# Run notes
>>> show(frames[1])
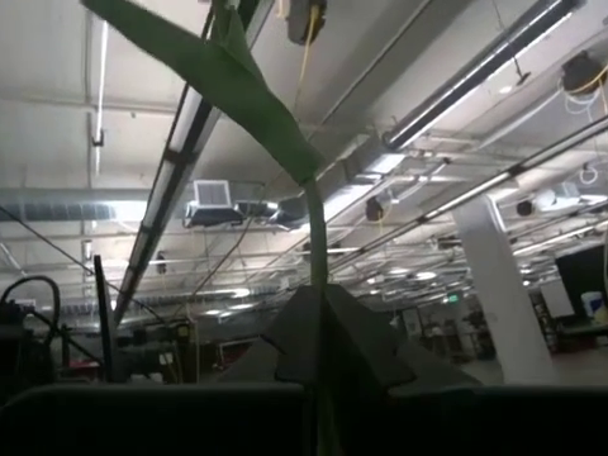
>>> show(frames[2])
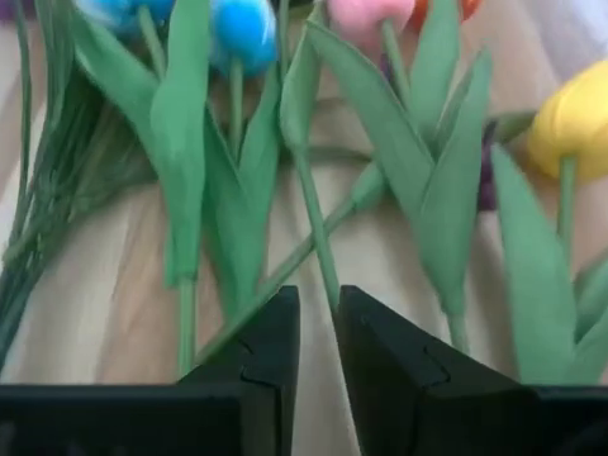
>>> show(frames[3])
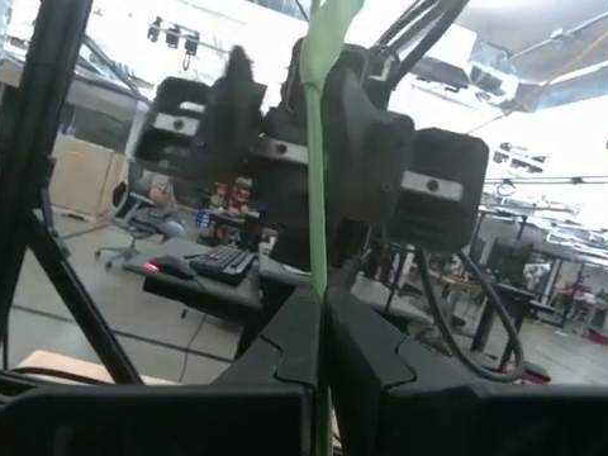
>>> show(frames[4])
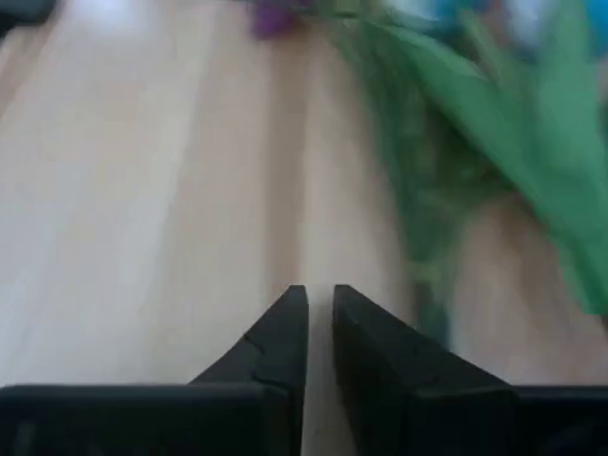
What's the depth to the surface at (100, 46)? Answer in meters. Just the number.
0.17
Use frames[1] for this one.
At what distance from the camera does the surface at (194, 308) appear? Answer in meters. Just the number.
5.35
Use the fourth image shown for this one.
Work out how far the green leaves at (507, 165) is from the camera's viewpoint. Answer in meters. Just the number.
0.12
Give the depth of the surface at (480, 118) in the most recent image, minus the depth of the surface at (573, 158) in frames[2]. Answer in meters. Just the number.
-0.03
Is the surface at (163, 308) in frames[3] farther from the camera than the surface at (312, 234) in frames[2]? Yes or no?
Yes
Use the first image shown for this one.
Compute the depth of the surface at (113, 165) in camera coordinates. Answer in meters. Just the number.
3.54
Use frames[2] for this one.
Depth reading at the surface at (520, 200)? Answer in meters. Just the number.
0.13
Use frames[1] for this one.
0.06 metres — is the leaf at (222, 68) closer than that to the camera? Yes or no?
No
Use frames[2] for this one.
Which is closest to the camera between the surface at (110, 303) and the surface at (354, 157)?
surface at (110, 303)
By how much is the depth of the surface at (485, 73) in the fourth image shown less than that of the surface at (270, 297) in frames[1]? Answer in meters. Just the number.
5.32
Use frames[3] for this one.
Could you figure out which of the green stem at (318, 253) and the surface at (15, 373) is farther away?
surface at (15, 373)
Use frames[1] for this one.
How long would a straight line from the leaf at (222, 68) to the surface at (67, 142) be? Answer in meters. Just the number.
3.59
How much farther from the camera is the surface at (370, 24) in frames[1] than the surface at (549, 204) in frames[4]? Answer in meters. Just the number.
2.66
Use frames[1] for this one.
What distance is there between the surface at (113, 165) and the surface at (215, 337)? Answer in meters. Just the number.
2.74
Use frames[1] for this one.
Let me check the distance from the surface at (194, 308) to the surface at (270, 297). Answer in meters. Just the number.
1.02
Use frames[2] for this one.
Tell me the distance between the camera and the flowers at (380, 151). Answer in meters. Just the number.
0.13
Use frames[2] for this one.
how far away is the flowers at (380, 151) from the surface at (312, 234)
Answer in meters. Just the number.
0.03
